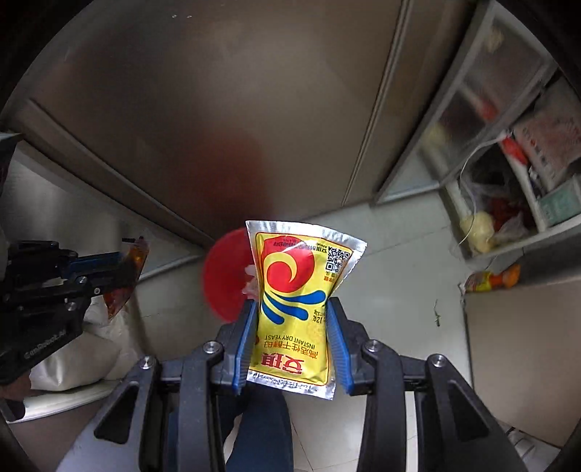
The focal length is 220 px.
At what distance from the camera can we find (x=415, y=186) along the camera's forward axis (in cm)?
57.6

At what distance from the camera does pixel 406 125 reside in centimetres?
30.4

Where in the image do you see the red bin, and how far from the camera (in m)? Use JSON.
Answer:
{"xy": [223, 279], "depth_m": 0.495}

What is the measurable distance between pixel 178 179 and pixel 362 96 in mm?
278

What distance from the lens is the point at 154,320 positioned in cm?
63.0

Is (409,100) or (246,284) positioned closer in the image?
(409,100)

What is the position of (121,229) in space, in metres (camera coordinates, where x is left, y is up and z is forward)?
(0.312, 0.035, 0.317)

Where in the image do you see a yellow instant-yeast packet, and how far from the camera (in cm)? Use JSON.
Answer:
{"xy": [295, 290], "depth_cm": 10.6}

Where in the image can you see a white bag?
[87, 359]

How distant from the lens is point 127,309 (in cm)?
60.4

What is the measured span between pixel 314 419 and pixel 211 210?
666mm

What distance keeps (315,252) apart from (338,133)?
0.263 meters

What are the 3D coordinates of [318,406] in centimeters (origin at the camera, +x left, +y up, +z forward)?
(-8.0, -48.8, 55.4)

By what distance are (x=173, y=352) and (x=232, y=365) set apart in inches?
28.61

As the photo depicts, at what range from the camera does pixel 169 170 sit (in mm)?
253

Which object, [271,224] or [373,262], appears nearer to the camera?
[271,224]

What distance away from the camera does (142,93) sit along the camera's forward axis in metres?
0.130

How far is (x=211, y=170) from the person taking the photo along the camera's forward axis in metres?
0.292

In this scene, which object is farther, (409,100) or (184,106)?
(409,100)

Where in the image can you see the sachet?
(138, 261)

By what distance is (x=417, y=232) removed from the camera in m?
0.652
